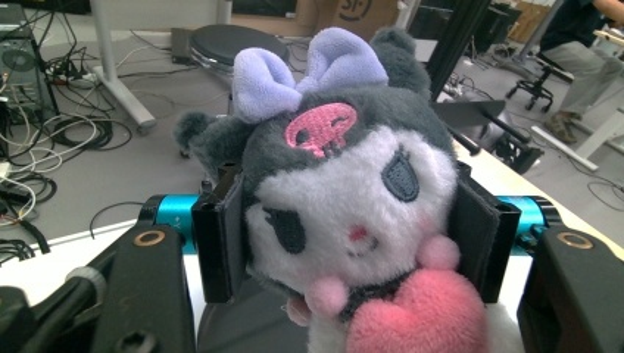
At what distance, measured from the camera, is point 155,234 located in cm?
7.0

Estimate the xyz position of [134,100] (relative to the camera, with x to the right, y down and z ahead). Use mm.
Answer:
(-776, -332, 1388)

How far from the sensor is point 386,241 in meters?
0.078

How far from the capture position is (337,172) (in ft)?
0.265

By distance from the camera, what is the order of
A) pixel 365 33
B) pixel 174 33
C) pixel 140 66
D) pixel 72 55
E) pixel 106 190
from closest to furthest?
pixel 106 190 < pixel 72 55 < pixel 140 66 < pixel 174 33 < pixel 365 33

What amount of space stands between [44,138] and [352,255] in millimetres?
1485

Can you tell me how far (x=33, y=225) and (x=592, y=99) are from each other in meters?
3.410

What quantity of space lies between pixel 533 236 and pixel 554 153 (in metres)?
2.769

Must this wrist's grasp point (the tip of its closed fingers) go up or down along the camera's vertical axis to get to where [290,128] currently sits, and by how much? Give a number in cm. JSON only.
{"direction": "up", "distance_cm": 2.1}

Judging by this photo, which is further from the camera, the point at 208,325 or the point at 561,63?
the point at 561,63

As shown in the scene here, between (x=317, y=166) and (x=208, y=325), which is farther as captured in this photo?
(x=208, y=325)

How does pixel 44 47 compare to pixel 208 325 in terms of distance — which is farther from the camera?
pixel 44 47

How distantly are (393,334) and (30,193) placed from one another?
129.1cm

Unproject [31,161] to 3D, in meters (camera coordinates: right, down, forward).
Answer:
(-0.962, -0.054, 1.086)

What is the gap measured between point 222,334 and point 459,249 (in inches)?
9.16

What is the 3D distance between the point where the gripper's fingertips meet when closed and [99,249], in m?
0.286

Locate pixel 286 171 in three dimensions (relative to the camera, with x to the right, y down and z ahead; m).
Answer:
(-0.007, -0.001, 0.084)

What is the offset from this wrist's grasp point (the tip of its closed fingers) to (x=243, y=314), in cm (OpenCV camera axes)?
(-6.9, 11.1, 16.0)

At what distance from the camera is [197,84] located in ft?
5.659

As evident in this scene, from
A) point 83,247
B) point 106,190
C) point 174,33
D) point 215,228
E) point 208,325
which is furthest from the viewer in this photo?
point 174,33

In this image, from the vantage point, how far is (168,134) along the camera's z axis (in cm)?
136.8

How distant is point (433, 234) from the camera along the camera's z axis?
0.083 meters

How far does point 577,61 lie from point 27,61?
332.7 cm

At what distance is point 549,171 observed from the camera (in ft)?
6.744

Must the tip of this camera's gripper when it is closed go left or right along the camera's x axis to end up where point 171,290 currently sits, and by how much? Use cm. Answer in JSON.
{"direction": "left", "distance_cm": 3.4}

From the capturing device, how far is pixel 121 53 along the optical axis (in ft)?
5.798

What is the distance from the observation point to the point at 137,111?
53.06 inches
